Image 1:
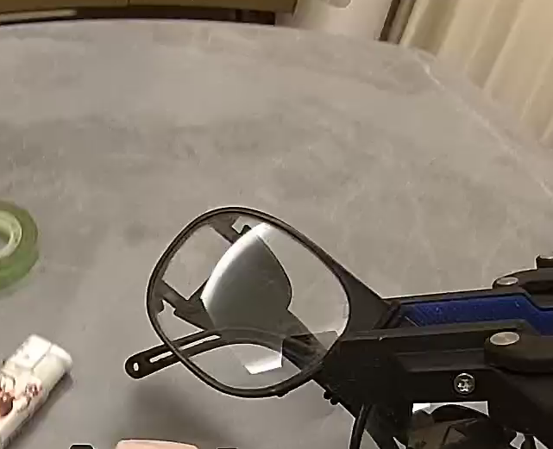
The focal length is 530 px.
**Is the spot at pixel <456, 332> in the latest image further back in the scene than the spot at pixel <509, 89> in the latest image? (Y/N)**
N.

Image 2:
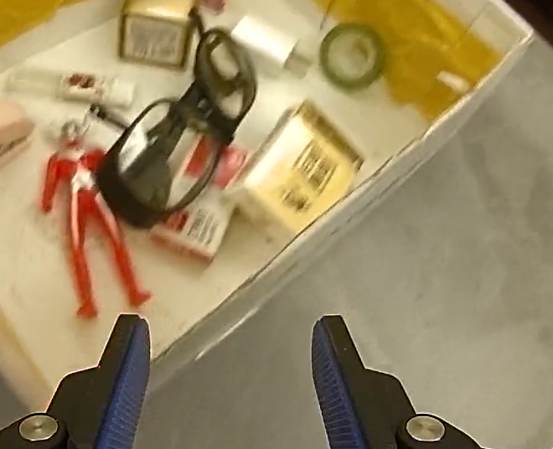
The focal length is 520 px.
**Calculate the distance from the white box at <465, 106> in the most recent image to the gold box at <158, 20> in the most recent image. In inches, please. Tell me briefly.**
roughly 7 in

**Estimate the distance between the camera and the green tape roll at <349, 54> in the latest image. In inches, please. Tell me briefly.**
Around 14 in.

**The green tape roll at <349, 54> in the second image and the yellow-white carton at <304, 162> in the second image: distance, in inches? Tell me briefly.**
Somewhere around 5 in.

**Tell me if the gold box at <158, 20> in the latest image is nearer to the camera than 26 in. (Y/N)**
Y.

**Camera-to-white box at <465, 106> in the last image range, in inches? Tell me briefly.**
About 9 in.

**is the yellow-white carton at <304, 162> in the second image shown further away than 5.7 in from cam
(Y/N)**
Y.

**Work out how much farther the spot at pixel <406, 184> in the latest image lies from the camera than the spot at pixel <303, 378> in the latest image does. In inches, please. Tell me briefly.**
3 in behind.

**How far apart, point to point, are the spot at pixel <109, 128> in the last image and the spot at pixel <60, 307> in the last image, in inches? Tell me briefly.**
About 4 in.

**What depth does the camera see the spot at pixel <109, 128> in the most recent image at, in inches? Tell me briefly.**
About 12 in from the camera.

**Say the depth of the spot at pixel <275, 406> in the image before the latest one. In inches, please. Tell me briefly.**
Roughly 8 in.

